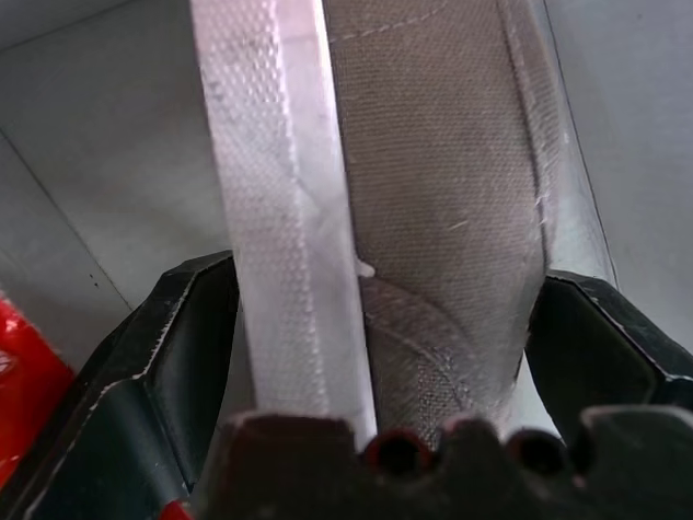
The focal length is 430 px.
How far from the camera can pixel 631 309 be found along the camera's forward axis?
0.235ft

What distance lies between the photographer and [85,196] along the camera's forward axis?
112 mm

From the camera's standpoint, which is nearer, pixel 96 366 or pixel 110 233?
pixel 96 366

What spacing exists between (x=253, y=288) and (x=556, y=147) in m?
0.059

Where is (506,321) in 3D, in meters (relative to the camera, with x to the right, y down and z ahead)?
(0.029, 0.011, 0.077)

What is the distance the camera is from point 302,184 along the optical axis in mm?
66

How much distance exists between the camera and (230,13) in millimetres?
63

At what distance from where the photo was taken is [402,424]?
0.245 feet

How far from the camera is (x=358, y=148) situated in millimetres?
71

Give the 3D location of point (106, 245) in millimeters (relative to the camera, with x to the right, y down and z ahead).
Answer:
(-65, -4, 116)

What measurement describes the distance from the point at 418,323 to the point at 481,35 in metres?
0.050

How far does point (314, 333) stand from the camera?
0.221 ft

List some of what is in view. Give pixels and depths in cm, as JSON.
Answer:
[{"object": "grey-taupe shoe", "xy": [458, 217], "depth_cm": 7.3}]

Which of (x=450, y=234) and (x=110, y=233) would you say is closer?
(x=450, y=234)

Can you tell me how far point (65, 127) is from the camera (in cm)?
10.7

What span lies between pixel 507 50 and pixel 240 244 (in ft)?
0.185

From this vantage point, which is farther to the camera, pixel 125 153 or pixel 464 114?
pixel 125 153
